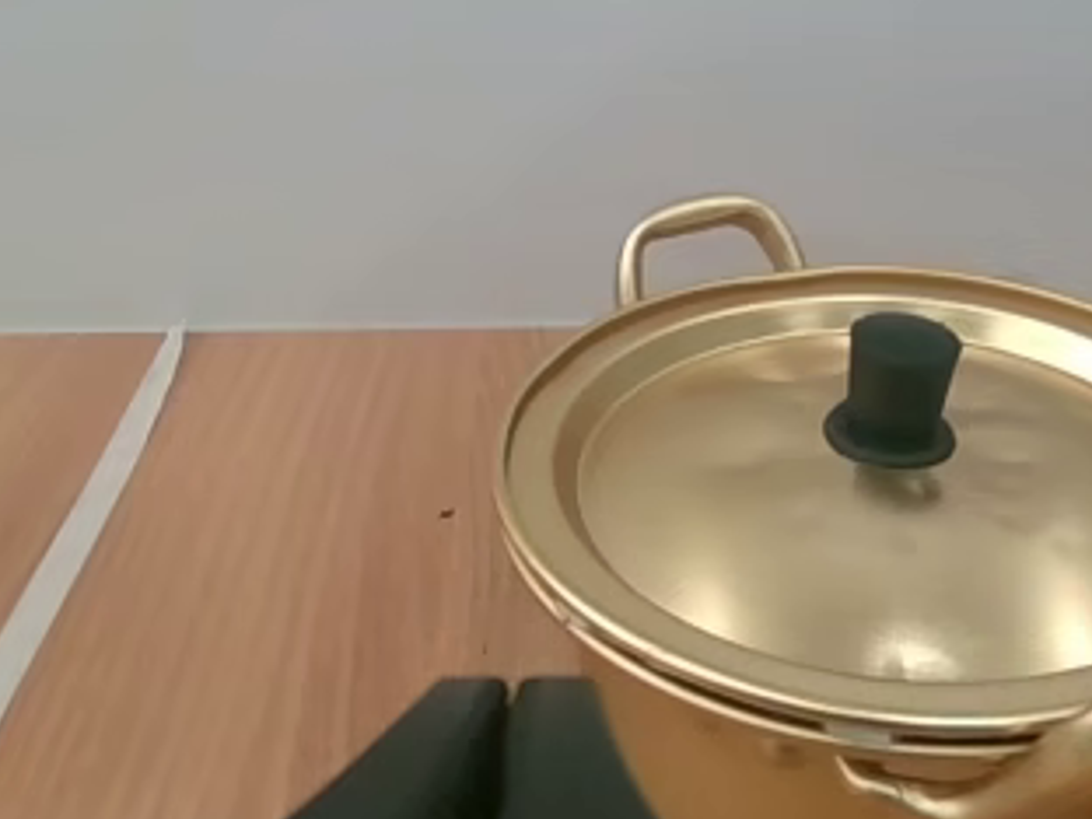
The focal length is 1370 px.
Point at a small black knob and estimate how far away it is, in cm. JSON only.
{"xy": [894, 390], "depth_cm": 27.4}
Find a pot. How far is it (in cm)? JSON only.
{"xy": [918, 792], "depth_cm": 22.8}
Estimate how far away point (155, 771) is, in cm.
31.1
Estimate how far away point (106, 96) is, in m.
0.453
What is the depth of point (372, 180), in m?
0.471
